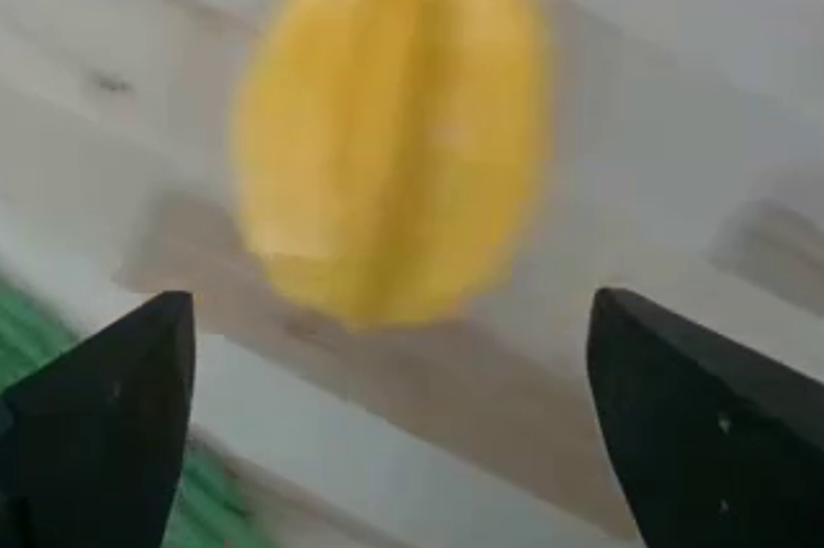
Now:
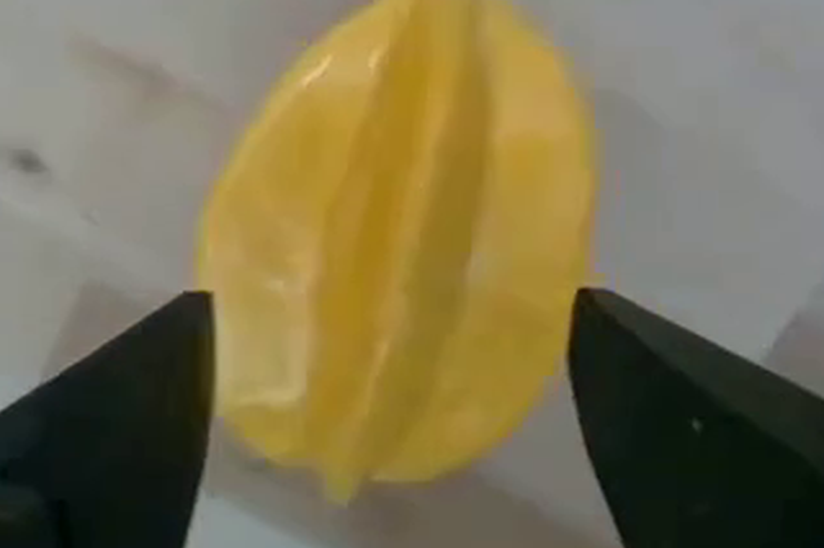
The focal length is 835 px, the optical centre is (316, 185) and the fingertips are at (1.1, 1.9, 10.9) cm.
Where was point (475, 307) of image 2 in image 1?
[451, 173]
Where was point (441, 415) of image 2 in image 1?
[431, 261]
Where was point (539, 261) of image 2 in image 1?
[499, 133]
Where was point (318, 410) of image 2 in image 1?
[331, 263]
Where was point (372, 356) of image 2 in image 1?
[370, 214]
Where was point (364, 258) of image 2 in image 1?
[360, 135]
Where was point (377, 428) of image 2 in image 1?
[379, 277]
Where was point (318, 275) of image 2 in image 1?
[326, 152]
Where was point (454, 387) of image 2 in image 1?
[440, 236]
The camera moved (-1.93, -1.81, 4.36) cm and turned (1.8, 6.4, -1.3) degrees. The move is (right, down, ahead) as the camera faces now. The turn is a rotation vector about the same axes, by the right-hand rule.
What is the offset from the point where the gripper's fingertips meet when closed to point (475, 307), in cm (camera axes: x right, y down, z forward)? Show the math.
In image 1: (451, 173)
Lens distortion: small
Corrected for the turn = (451, 173) rotated by (-1.8, -6.4, 1.3) degrees = (357, 201)
Parallax in x = 357 − 475 = -118 px
Pixels from centre = 357 − 316 = 41 px
Depth = (focal length × move right − pixels from centre × move ahead) ÷ parallax = (835 × (-1.93) − 41 × 4.36) ÷ (-118) = (-1611.55 − 178.76) ÷ (-118) = -1790.31 ÷ (-118) = 15.2 cm
Right of the camera = (x − centre x) × depth ÷ focal length = (475 − 316) × 15.2 ÷ 835 = 2.9 cm
Down from the camera = (y − centre y) × depth ÷ focal length = (307 − 185) × 15.2 ÷ 835 = 2.2 cm
Offset = (right, down, depth) − fingertips = (2.9, 2.2, 15.2) − (1.1, 1.9, 10.9) = (1.8, 0.3, 4.3) cm
Between the fingers? no
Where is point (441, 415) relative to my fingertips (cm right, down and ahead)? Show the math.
In image 1: (431, 261)
Lens distortion: small
Corrected for the turn = (431, 261) rotated by (-1.8, -6.4, 1.3) degrees = (335, 288)
Parallax in y = 288 − 415 = -127 px
Pixels from centre = 288 − 185 = 103 px
Depth = (focal length × move down − pixels from centre × move ahead) ÷ parallax = (835 × (-1.81) − 103 × 4.36) ÷ (-127) = (-1511.35 − 449.08) ÷ (-127) = -1960.43 ÷ (-127) = 15.4 cm
Right of the camera = (x − centre x) × depth ÷ focal length = (441 − 316) × 15.4 ÷ 835 = 2.3 cm
Down from the camera = (y − centre y) × depth ÷ focal length = (415 − 185) × 15.4 ÷ 835 = 4.2 cm
Offset = (right, down, depth) − fingertips = (2.3, 4.2, 15.4) − (1.1, 1.9, 10.9) = (1.2, 2.3, 4.5) cm
Between the fingers? no
